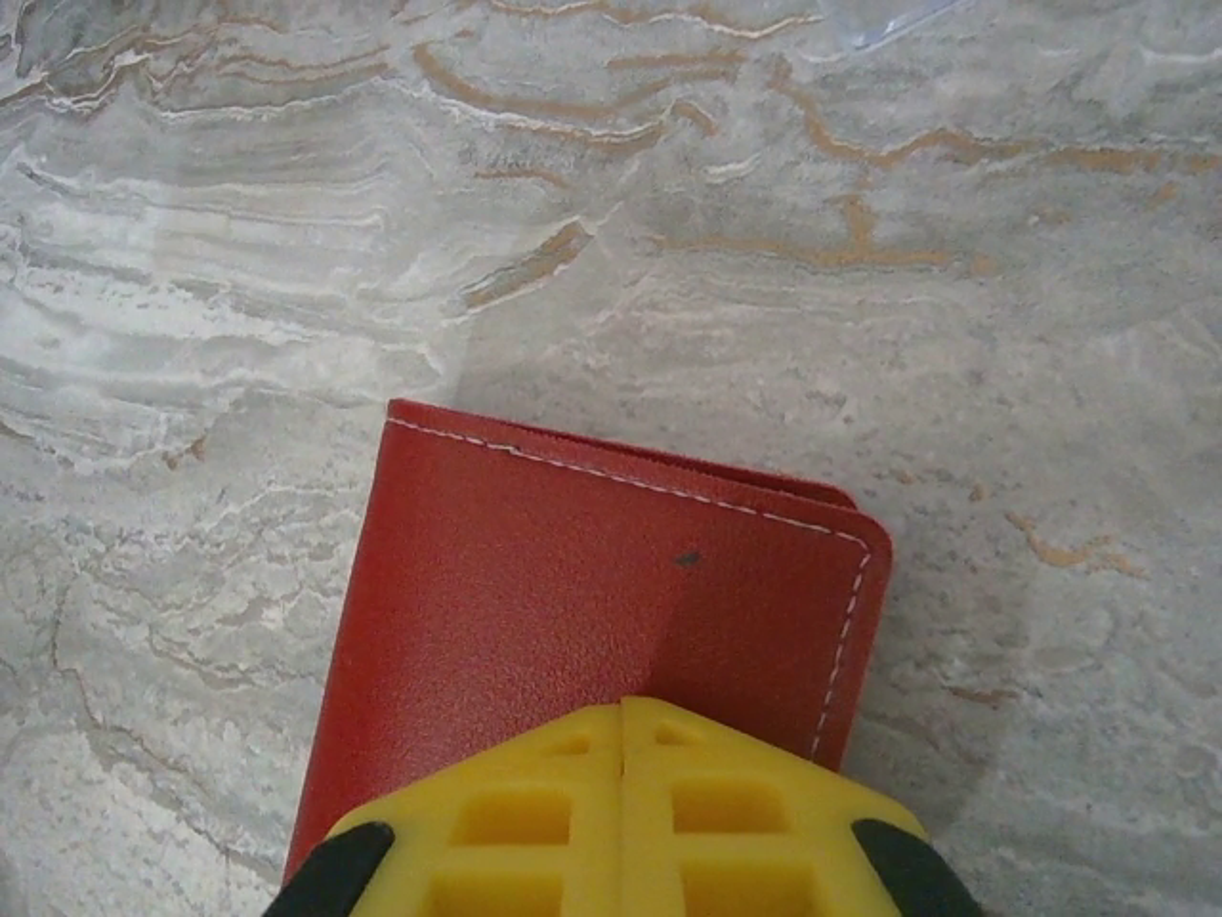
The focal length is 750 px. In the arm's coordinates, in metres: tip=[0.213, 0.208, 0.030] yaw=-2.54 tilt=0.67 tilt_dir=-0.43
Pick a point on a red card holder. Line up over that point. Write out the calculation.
Red card holder: pixel (554, 574)
Going straight down, the gripper lands at: (668, 712)
Error right in the picture ≈ -0.010 m
Error up in the picture ≈ 0.020 m
Picture right, in the arm's axes = (cos(yaw), sin(yaw)) = (cos(-2.54), sin(-2.54)) = (-0.824, -0.566)
Picture up, in the arm's axes = (-sin(yaw), cos(yaw)) = (0.566, -0.824)
Move = error right × picture right + error up × picture up = -0.010 × (-0.824, -0.566) + 0.020 × (0.566, -0.824) = (0.020, -0.011) m
New position = tip + move = (0.213, 0.208) + (0.020, -0.011) = (0.233, 0.197) m
Length of the move = √(0.020² + (-0.011)²) = 0.023 m
Already lined up (within 0.02 m)? 0.023 ≥ 0.02, so no
